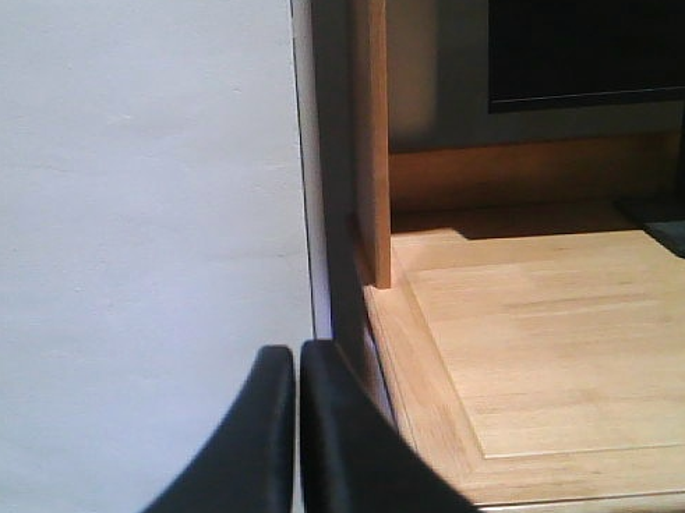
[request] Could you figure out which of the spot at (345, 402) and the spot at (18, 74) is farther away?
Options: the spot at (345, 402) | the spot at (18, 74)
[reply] the spot at (18, 74)
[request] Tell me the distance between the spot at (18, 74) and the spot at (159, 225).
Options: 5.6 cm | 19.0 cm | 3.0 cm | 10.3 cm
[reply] 19.0 cm
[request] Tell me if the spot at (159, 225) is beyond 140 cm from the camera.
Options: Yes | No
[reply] No
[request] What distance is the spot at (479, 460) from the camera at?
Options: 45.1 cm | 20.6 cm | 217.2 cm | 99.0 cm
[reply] 45.1 cm
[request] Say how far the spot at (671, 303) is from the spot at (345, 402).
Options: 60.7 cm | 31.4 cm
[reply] 60.7 cm
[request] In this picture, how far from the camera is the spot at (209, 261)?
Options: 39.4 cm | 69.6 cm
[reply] 69.6 cm
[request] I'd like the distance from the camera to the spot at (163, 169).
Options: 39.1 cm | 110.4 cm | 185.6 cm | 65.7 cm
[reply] 65.7 cm
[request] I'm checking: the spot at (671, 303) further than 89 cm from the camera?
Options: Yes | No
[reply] No
